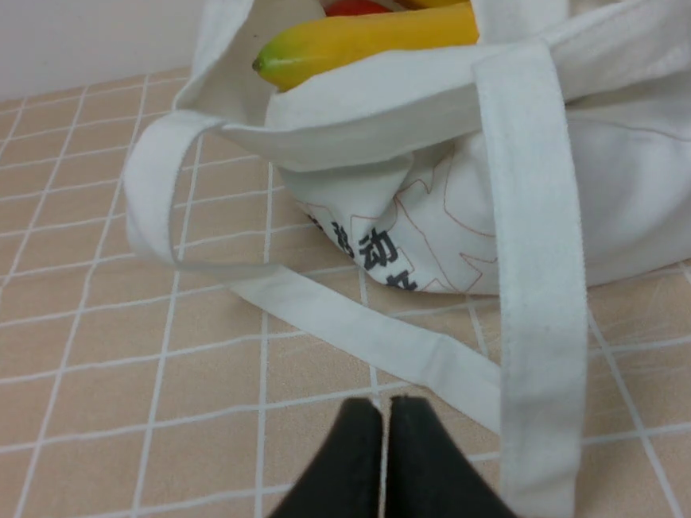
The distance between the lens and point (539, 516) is 23.2 cm.
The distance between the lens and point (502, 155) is 21.2 cm.
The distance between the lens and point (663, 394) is 26.6 cm.
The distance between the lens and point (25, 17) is 50.7 cm.
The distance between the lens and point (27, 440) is 29.9 cm.
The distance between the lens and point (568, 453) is 22.0 cm.
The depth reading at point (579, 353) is 20.9 cm.
